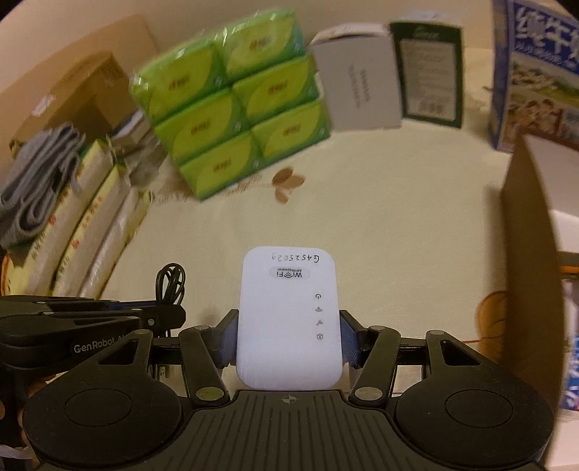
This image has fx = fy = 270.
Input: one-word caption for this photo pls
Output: Gripping
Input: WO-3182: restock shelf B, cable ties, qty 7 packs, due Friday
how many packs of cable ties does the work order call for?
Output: 7 packs
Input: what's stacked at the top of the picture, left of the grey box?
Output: It's a stack of green packs.
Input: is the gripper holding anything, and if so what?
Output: a white rounded plastic device
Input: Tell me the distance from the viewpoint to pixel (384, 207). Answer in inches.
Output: 13.3
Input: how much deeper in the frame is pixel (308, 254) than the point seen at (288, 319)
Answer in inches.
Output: 0.8
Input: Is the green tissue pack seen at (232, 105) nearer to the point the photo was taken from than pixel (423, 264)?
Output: No
